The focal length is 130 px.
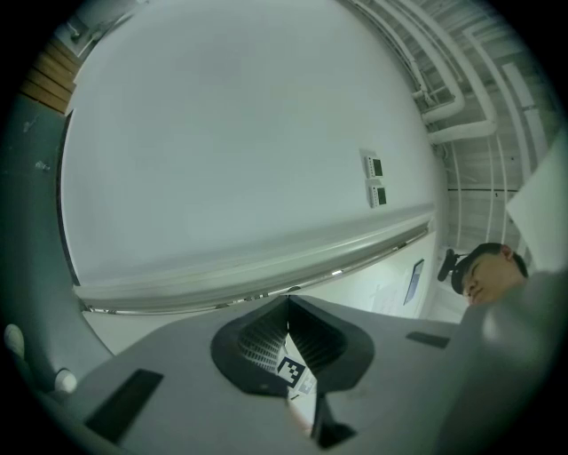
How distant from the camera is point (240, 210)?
0.342m

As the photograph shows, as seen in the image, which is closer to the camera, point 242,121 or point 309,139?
point 242,121

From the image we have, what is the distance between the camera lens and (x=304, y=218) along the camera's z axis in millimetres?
392

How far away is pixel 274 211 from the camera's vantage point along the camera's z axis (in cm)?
36.7

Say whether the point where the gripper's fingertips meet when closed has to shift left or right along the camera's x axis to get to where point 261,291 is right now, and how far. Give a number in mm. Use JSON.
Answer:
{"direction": "left", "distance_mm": 78}

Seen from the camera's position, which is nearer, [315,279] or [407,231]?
[315,279]

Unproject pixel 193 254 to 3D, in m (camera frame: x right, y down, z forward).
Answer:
(-0.249, 0.071, 0.318)

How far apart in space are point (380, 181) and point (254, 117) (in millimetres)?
514

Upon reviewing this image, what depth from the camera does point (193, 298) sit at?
0.314m

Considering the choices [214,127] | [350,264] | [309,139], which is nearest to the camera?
[214,127]

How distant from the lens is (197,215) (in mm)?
314

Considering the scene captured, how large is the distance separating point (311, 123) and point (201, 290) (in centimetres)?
60.8

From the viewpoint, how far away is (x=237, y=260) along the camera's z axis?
1.127 ft

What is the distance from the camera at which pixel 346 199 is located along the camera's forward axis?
1.396 ft

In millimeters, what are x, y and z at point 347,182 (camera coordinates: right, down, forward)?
(210, -157, 421)

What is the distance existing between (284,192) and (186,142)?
1.030 feet

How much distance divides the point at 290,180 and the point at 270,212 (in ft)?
0.359

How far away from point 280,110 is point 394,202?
58.1 cm

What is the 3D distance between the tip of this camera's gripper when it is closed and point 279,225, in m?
0.272

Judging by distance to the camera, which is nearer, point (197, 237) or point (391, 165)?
point (197, 237)

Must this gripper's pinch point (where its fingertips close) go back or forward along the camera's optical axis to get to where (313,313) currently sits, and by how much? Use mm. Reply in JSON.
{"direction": "back", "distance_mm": 36}

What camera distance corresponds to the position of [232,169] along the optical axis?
326mm

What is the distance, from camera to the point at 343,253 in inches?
16.55

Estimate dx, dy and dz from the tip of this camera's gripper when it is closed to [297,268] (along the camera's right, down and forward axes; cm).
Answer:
(2.7, 6.7, 27.6)

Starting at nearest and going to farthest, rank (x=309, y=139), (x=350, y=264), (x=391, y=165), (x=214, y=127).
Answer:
1. (x=214, y=127)
2. (x=309, y=139)
3. (x=350, y=264)
4. (x=391, y=165)

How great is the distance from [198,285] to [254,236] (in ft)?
0.690

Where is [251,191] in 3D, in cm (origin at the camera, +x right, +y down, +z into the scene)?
(-9.2, -9.9, 34.5)
